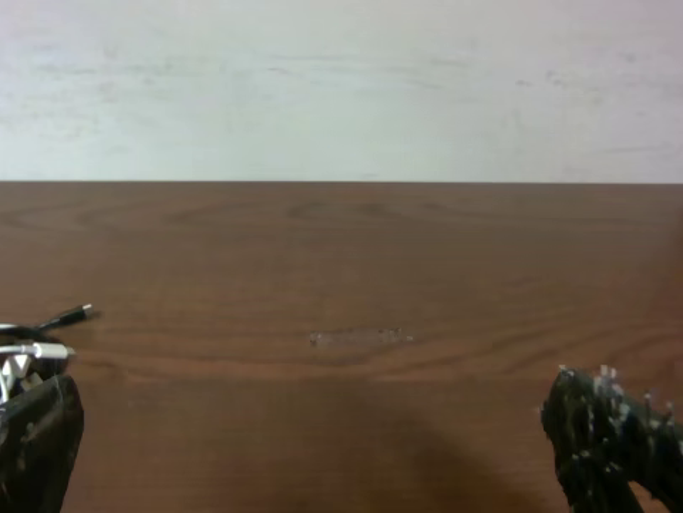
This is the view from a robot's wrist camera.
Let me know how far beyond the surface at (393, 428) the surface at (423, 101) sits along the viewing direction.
0.292 meters
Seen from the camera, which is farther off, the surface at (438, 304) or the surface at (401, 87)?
The surface at (401, 87)
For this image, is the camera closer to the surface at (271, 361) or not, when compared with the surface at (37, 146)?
Yes
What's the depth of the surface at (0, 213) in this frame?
0.503 meters
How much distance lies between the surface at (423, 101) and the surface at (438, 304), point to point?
0.296 meters
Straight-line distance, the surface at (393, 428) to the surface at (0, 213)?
0.502 meters
